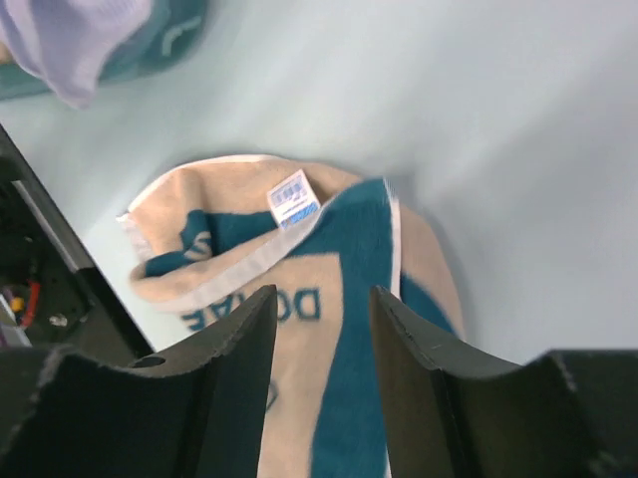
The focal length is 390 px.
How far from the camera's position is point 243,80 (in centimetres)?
33.6

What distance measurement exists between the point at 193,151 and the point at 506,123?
276 millimetres

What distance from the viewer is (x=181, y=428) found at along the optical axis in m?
0.058

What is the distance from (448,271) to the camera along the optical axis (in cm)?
28.4

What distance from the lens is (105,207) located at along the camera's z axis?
1.345ft

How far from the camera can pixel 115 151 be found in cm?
39.8

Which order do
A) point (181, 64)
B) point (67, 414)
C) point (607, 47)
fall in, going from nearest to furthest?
point (67, 414) < point (607, 47) < point (181, 64)

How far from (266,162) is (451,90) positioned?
0.526 feet

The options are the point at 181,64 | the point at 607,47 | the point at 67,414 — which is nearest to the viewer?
the point at 67,414

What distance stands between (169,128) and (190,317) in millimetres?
187

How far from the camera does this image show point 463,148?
0.909 feet

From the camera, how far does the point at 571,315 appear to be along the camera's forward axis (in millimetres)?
260

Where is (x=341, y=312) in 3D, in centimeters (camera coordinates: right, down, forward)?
(1.5, 5.6, 29.0)

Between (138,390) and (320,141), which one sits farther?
(320,141)

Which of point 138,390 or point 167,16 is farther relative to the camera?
point 167,16

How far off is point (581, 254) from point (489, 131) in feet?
0.355

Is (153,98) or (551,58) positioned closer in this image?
(551,58)

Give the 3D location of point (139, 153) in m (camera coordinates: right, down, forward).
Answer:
(-0.192, -0.091, 0.386)

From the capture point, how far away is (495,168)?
27.0 cm

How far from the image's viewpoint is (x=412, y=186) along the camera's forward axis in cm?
29.2

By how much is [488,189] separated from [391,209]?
7.6 cm

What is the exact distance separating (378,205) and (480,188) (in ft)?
0.260

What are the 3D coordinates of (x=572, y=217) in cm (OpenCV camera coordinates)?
(17.6, -1.6, 25.6)
